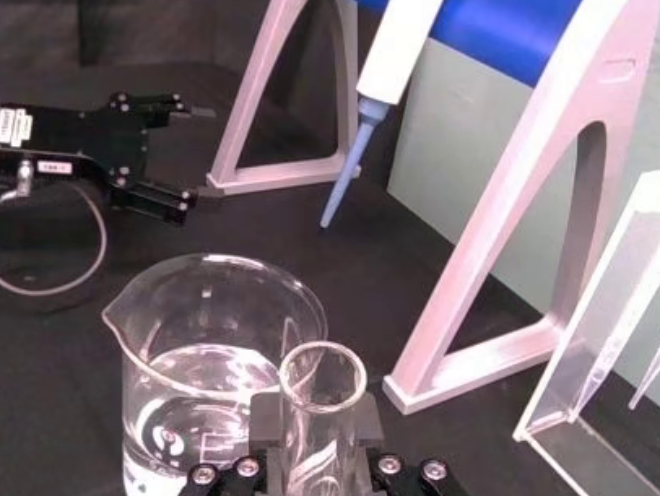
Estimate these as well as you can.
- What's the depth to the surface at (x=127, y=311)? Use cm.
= 28.7
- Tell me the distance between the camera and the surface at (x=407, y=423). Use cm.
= 41.5
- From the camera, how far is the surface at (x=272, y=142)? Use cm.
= 71.1
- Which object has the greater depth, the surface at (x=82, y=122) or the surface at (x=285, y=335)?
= surface at (x=82, y=122)
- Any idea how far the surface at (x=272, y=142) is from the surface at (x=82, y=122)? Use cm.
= 31.8
